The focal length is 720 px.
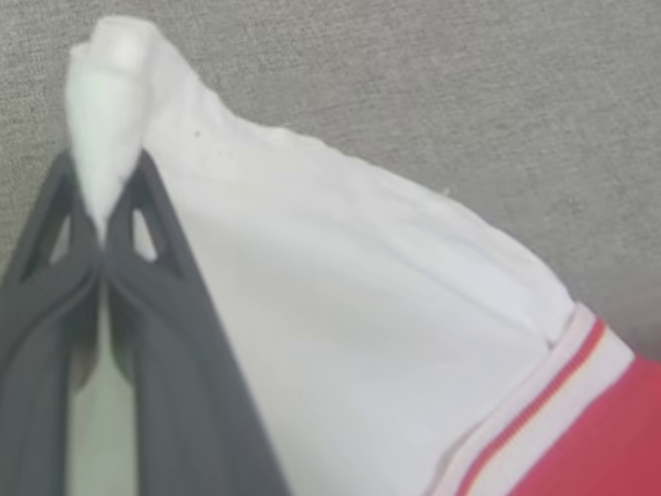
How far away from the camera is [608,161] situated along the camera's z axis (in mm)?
255

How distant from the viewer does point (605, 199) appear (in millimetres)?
250

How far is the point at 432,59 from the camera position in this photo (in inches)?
9.48

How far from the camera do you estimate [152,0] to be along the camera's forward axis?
20.9 cm

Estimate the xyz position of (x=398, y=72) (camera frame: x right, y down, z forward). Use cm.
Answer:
(2.1, -5.5, 23.4)

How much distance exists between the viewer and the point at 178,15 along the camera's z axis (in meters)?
0.211

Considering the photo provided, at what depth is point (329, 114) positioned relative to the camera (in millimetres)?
219

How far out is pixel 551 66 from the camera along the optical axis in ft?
0.850

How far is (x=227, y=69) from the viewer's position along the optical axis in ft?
0.692

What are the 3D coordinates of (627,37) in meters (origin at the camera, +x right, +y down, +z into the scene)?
(0.103, -0.075, 0.278)

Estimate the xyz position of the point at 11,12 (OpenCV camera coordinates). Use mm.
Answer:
(-91, -67, 190)

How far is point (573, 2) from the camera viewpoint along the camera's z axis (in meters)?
0.274
